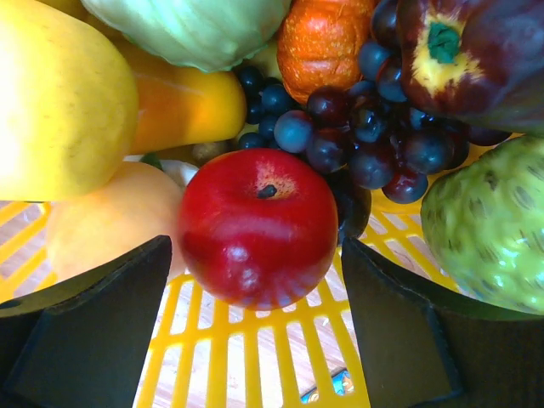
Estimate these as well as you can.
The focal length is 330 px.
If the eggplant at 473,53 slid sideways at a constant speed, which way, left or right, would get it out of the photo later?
left
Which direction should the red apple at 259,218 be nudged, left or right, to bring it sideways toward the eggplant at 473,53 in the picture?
right
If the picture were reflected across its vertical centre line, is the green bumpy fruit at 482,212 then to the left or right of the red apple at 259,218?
left
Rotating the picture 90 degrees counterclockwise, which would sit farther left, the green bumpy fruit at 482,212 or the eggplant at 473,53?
the eggplant
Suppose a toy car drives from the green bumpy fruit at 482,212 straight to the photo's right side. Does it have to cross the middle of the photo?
no
